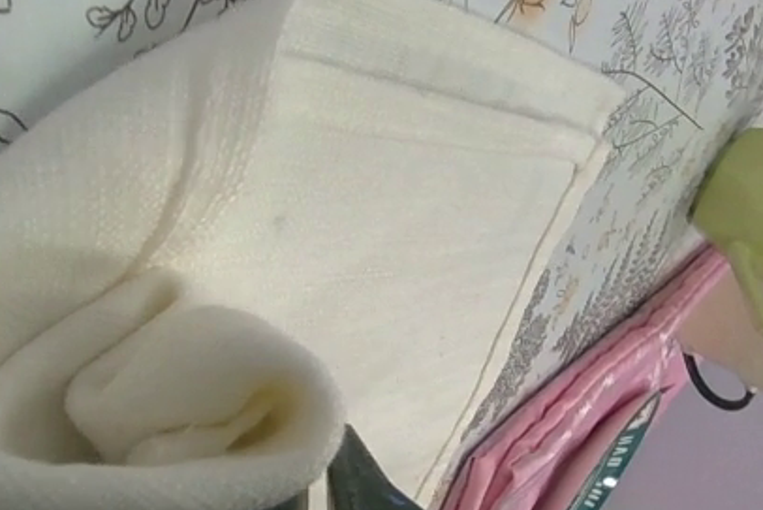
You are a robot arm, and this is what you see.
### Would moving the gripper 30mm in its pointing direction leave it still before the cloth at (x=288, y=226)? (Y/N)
N

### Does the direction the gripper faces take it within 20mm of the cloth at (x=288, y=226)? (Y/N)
N

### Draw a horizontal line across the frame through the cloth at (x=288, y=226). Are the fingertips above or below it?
below

